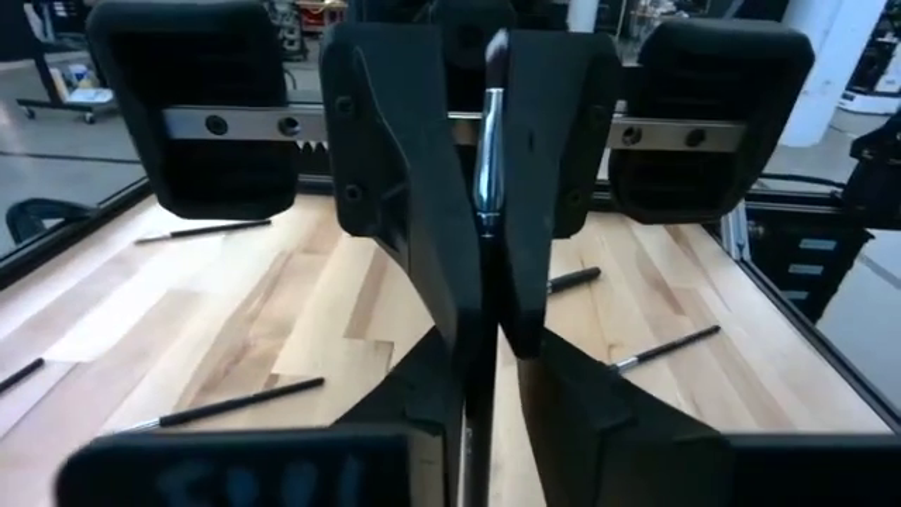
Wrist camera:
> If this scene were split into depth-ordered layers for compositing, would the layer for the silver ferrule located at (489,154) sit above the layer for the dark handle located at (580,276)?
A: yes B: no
A
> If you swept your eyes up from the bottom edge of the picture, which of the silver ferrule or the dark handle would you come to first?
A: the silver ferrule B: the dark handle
B
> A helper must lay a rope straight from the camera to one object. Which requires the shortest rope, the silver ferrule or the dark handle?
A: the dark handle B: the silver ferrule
B
